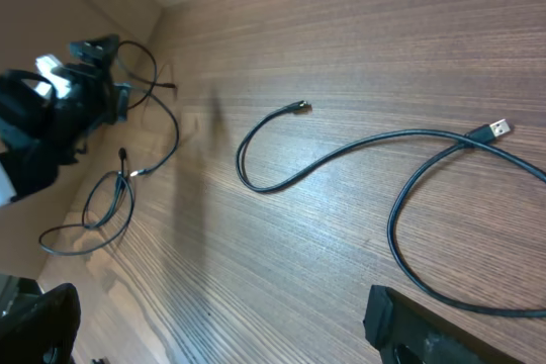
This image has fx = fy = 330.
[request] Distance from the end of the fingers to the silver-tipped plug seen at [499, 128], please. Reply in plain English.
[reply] It measures 0.320 meters.
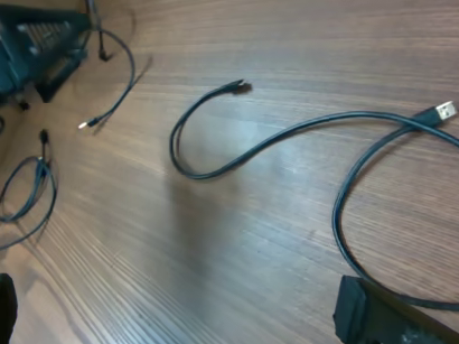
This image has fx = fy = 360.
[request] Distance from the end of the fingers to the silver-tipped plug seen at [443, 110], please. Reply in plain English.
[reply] It measures 0.314 meters.
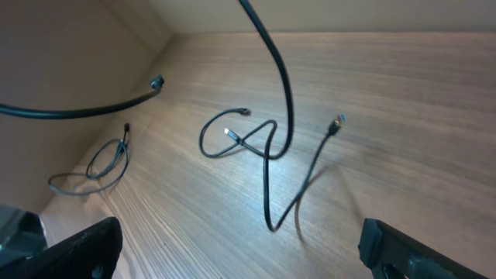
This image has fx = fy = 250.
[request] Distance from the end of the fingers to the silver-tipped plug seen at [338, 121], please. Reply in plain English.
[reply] It measures 0.365 meters.
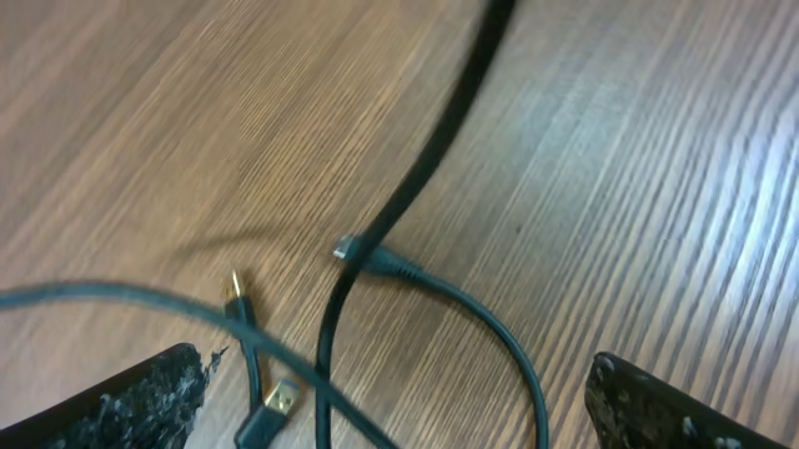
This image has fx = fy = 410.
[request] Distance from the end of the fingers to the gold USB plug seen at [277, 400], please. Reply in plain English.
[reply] It measures 0.123 meters.
